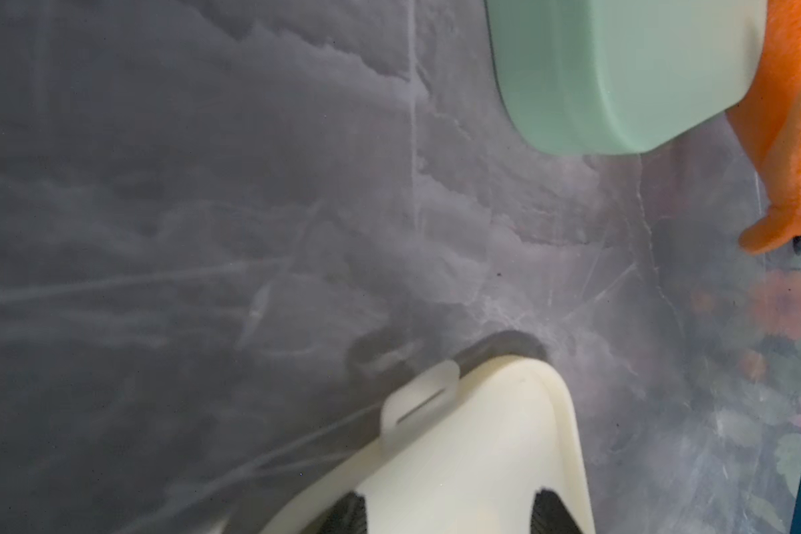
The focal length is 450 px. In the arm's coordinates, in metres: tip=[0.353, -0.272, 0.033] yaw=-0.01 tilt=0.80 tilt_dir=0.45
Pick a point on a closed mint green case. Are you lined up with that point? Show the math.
Closed mint green case: pixel (619, 9)
Where the gripper would land if lowered straight down: (410, 476)
Gap right in the image ≈ 0.035 m
Gap up in the image ≈ 0.099 m
Image right, in the arm's axes = (cos(yaw), sin(yaw)) = (cos(-0.01), sin(-0.01)) = (1.000, -0.010)
Image up, in the arm's axes = (-sin(yaw), cos(yaw)) = (0.010, 1.000)
Move = gap right × image right + gap up × image up = 0.035 × (1.000, -0.010) + 0.099 × (0.010, 1.000) = (0.036, 0.099) m
New position = tip + move = (0.353, -0.272) + (0.036, 0.099) = (0.389, -0.173) m
Distance to move = √(0.036² + 0.099²) = 0.105 m
Lined up (within 0.02 m)? 0.105 ≥ 0.02, so no
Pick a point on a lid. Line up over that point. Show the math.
Lid: pixel (488, 433)
Where the gripper would land if lowered straight down: (410, 476)
Gap right in the image ≈ 0.026 m
Gap up in the image ≈ 0.001 m
Image right, in the arm's axes = (cos(yaw), sin(yaw)) = (cos(-0.01), sin(-0.01)) = (1.000, -0.010)
Image up, in the arm's axes = (-sin(yaw), cos(yaw)) = (0.010, 1.000)
Move = gap right × image right + gap up × image up = 0.026 × (1.000, -0.010) + 0.001 × (0.010, 1.000) = (0.026, 0.001) m
New position = tip + move = (0.353, -0.272) + (0.026, 0.001) = (0.379, -0.271) m
Distance to move = √(0.026² + 0.001²) = 0.026 m
Lined up before the move (within 0.02 m)? 0.026 ≥ 0.02, so no
